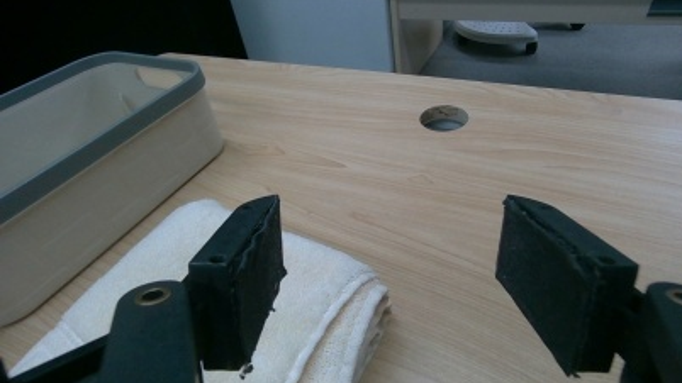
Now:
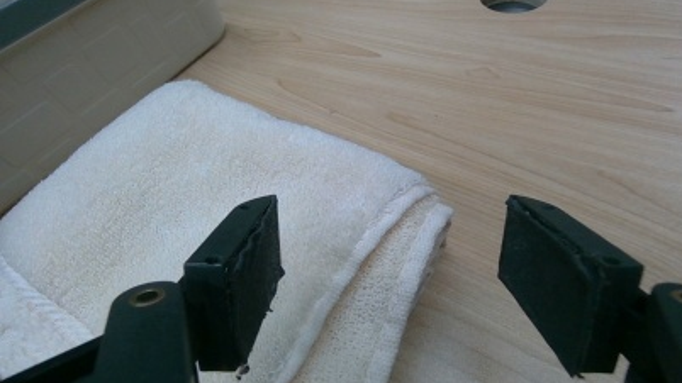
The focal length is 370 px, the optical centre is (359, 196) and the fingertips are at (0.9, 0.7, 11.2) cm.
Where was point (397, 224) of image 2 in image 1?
[350, 300]
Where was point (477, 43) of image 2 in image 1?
[417, 155]
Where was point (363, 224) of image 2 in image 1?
[328, 301]
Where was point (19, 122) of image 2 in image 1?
[69, 230]
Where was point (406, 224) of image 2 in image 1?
[356, 299]
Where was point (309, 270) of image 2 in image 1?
[294, 333]
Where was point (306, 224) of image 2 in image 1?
[291, 302]
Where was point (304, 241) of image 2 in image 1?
[290, 314]
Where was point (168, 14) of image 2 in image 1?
[182, 140]
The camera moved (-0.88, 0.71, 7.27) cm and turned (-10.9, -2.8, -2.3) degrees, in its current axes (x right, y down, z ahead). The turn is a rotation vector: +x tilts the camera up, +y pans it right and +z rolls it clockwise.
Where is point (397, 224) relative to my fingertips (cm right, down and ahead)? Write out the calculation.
In image 1: (350, 300)
Lens distortion: small
Corrected for the turn = (350, 300) rotated by (10.9, 2.8, 2.3) degrees = (365, 227)
Parallax in x = 365 - 397 = -32 px
Pixels from centre = 365 - 359 = 6 px
Depth = (focal length * move right - pixels from centre * move ahead) / parallax = (370 * (-0.88) - 6 * 7.27) / (-32) = (-325.6 - 43.62) / (-32) = -369.22 / (-32) = 11.5 cm
Right of the camera = (x - centre x) * depth / focal length = (397 - 359) * 11.5 / 370 = 1.2 cm
Down from the camera = (y - centre y) * depth / focal length = (224 - 196) * 11.5 / 370 = 0.9 cm
Offset = (right, down, depth) - fingertips = (1.2, 0.9, 11.5) - (0.9, 0.7, 11.2) = (0.3, 0.2, 0.3) cm
Would closing now pinch that exact spot? yes
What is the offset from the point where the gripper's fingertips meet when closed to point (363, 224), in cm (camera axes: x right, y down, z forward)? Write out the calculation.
In image 1: (328, 301)
Lens distortion: small
Corrected for the turn = (328, 301) rotated by (10.9, 2.8, 2.3) degrees = (344, 227)
Parallax in x = 344 - 363 = -19 px
Pixels from centre = 344 - 359 = -15 px
Depth = (focal length * move right - pixels from centre * move ahead) / parallax = (370 * (-0.88) - (-15) * 7.27) / (-19) = (-325.6 - (-109.05)) / (-19) = -216.55 / (-19) = 11.4 cm
Right of the camera = (x - centre x) * depth / focal length = (363 - 359) * 11.4 / 370 = 0.1 cm
Down from the camera = (y - centre y) * depth / focal length = (224 - 196) * 11.4 / 370 = 0.9 cm
Offset = (right, down, depth) - fingertips = (0.1, 0.9, 11.4) - (0.9, 0.7, 11.2) = (-0.8, 0.2, 0.2) cm
Would closing now pinch that exact spot? yes
